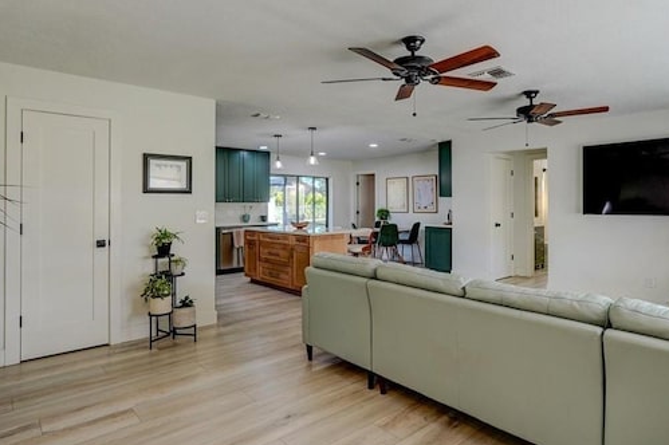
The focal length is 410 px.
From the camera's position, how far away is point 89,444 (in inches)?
93.9

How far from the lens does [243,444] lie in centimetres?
232

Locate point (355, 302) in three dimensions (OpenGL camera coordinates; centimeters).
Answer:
(16, -56, -295)

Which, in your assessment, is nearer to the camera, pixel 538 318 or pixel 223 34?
pixel 538 318

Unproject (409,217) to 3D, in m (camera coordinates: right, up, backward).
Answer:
(1.76, 0.12, -9.41)

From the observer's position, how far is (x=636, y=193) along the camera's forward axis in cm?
468

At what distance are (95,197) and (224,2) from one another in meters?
2.42

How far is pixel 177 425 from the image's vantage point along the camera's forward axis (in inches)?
99.8

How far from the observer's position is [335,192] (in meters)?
10.4

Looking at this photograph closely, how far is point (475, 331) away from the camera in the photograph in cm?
220

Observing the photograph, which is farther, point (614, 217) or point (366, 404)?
point (614, 217)

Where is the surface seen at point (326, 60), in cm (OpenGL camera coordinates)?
(-6, 126, -313)

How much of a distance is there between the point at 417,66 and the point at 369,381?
7.13 ft

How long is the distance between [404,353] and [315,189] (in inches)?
307

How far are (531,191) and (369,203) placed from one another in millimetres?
4534

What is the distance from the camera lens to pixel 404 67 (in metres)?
2.62

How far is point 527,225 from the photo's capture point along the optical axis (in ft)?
22.6

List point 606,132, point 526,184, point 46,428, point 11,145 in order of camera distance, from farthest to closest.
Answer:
1. point 526,184
2. point 606,132
3. point 11,145
4. point 46,428

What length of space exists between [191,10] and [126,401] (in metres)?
2.48

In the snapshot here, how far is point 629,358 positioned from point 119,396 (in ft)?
9.84

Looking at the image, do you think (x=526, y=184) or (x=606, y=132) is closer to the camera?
(x=606, y=132)

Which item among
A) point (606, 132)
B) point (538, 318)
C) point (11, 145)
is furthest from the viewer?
point (606, 132)

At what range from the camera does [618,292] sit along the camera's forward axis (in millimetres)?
4999
